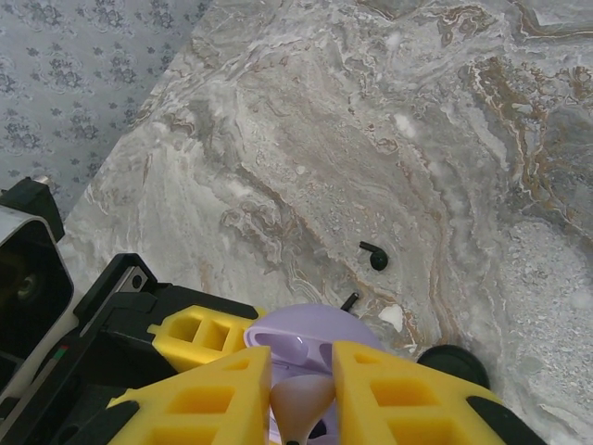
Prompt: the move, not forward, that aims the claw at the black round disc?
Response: 107 millimeters right and 119 millimeters down

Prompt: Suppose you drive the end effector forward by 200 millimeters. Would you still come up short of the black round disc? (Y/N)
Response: N

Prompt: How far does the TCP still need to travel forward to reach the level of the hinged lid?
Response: 20 millimeters

